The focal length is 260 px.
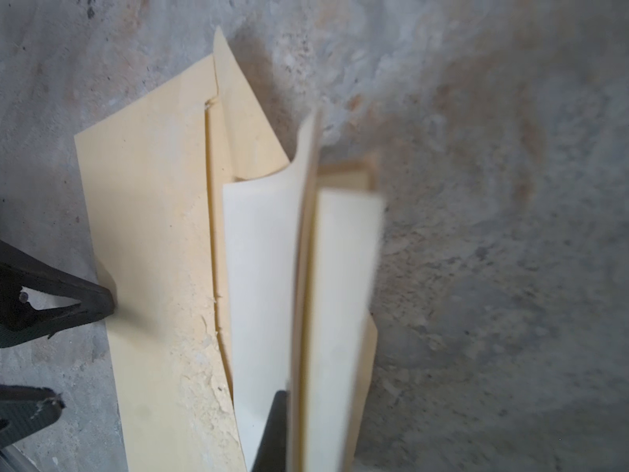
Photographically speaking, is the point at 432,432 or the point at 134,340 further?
the point at 134,340

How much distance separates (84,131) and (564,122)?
0.696 ft

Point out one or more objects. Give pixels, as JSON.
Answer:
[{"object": "letter", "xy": [263, 266]}]

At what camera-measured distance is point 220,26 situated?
4.36 inches

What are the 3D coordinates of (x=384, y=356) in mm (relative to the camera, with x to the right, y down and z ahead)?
(24, 40, 95)

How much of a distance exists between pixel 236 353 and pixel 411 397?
0.234 feet

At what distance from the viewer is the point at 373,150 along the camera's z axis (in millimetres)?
93

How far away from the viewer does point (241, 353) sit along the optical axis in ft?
0.36

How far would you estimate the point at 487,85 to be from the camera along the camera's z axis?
0.08 meters

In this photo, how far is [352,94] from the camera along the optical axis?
3.73 inches

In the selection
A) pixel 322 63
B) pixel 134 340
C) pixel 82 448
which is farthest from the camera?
pixel 82 448

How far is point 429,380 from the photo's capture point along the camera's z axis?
0.09 meters

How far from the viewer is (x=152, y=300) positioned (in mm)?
131

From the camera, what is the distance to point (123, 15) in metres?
0.13

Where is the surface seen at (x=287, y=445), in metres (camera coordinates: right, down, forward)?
(-0.007, 0.048, 0.062)

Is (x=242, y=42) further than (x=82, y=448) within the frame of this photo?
No

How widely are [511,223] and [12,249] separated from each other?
218 millimetres

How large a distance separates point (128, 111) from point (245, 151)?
0.257ft
